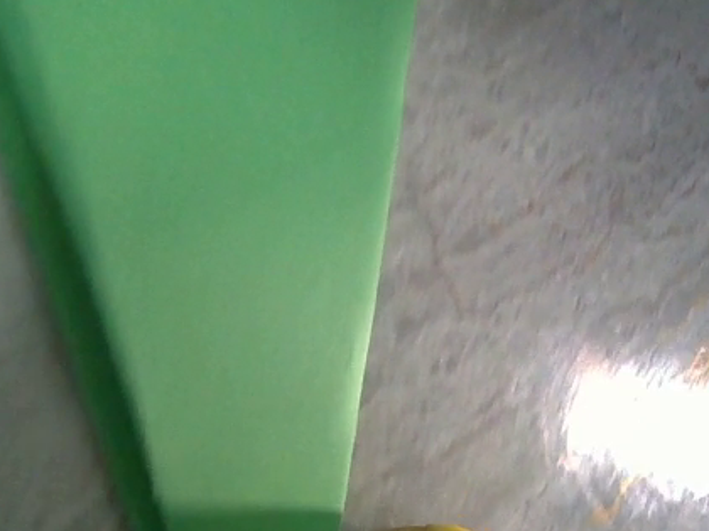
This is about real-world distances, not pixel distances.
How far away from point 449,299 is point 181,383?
0.04 m

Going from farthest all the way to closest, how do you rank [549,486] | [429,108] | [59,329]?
[549,486] → [429,108] → [59,329]

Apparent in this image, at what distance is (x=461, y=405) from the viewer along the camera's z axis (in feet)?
0.31

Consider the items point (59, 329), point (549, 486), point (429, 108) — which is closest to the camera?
point (59, 329)

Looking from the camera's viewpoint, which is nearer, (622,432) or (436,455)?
(436,455)

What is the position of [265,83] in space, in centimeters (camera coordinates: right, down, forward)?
(-0.9, -1.8, 6.8)

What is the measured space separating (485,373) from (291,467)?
1.37 inches

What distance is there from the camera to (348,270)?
0.08 m

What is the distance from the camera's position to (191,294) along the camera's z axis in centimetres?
6.5

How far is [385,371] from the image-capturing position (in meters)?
0.08

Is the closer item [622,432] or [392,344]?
[392,344]

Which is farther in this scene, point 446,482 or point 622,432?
point 622,432

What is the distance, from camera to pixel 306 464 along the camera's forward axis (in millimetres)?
77

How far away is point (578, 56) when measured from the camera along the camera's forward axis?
0.325ft

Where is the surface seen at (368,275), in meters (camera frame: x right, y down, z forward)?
(0.002, 0.001, 0.080)

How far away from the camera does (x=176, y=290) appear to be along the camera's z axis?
0.211ft

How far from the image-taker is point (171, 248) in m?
0.06

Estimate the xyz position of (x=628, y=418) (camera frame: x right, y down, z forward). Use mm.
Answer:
(56, 31, 128)

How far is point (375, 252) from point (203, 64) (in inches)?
1.12

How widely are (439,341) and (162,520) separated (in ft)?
0.14

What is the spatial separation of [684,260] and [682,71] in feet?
0.12

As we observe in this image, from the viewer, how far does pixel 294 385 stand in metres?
0.07
